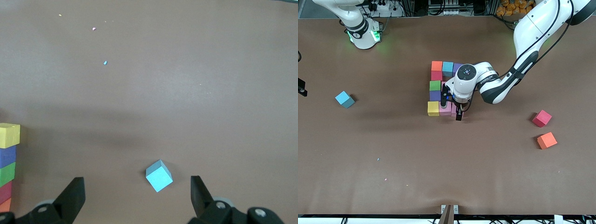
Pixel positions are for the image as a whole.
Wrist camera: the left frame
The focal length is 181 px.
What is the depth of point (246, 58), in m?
0.556
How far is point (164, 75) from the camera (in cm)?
56.4
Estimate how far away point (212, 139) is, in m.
0.578
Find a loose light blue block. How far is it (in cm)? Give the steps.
Pixel: (159, 175)
Endpoints: (151, 165), (165, 186)
Size in pixels = √((165 - 151)² + (186 - 165)²) = 25 px
Actual size ≈ 8.0 cm
Depth = focal length × actual size / size in pixels = 181 × 8.0 / 25 = 57.9 cm
